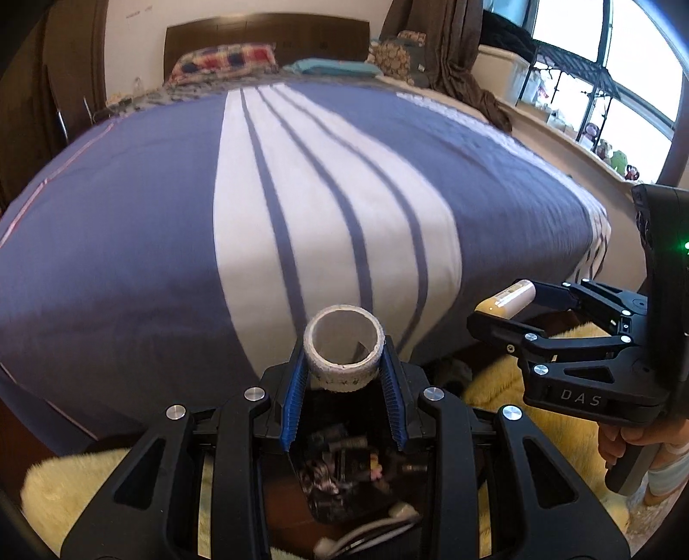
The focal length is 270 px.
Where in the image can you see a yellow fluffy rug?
[64,487]

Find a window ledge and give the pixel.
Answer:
(581, 142)

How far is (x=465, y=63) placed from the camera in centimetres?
106.9

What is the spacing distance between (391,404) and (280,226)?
0.142m

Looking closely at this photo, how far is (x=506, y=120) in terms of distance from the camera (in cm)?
97.2

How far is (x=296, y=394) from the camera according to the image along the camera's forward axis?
83 millimetres

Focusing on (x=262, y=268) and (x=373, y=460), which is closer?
(x=262, y=268)

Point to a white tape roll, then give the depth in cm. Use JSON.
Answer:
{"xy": [343, 351], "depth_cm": 12.4}

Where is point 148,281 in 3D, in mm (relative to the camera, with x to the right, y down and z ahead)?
(-137, 2, 149)

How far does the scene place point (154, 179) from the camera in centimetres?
21.5

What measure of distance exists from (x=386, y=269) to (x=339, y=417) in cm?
44.9

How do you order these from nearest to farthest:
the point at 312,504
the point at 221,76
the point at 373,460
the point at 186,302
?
the point at 186,302, the point at 312,504, the point at 373,460, the point at 221,76

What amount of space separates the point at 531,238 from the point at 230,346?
0.343 m

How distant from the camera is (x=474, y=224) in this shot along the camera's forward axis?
23.5 centimetres

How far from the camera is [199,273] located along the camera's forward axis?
159 millimetres

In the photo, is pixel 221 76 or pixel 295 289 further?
pixel 221 76

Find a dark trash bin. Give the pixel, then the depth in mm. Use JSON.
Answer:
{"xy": [344, 474], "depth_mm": 426}

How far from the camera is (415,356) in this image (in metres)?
0.363

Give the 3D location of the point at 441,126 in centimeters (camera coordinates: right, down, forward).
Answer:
(21.9, -34.4, 50.6)

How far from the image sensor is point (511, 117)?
37.43 inches

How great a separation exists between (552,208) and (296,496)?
703mm
